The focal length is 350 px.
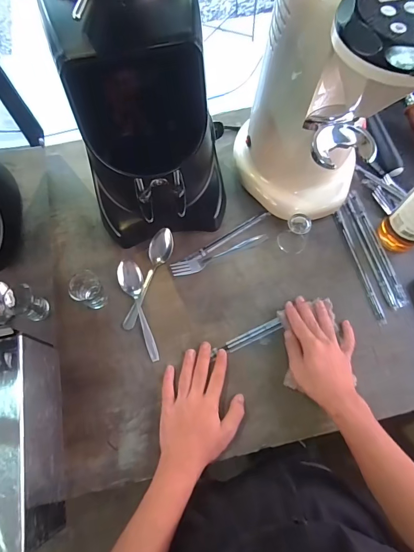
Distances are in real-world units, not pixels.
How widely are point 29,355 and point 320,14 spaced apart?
1.555 feet

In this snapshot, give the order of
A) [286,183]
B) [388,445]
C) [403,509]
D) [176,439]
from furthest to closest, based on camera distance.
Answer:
[286,183] → [176,439] → [388,445] → [403,509]

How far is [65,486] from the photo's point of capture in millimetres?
481

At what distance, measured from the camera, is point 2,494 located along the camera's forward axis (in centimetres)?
33.2

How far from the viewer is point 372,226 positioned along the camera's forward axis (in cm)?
60.0

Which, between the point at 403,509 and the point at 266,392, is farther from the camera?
the point at 266,392

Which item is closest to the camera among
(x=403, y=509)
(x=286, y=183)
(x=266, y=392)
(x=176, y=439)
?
(x=403, y=509)

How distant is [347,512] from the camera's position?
35.9 cm

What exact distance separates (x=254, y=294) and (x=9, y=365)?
1.149 feet

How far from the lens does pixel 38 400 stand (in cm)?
39.6

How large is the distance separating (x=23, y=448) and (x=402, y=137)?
784mm

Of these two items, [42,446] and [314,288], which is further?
[314,288]

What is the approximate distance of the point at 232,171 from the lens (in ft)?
2.13

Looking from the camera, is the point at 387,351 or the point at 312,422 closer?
the point at 312,422

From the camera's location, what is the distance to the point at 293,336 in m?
0.52

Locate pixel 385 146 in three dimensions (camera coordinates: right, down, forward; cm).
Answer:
(32.0, -23.2, 63.1)

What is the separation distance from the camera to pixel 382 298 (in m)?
0.56

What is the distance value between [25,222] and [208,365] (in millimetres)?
395

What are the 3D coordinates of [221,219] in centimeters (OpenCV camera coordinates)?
(2.5, -9.6, 60.0)

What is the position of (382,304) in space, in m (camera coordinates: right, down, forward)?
(0.277, 0.045, 0.554)

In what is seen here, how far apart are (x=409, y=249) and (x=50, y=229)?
23.87 inches

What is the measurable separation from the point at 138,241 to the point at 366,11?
0.41m

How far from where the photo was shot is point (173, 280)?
569mm
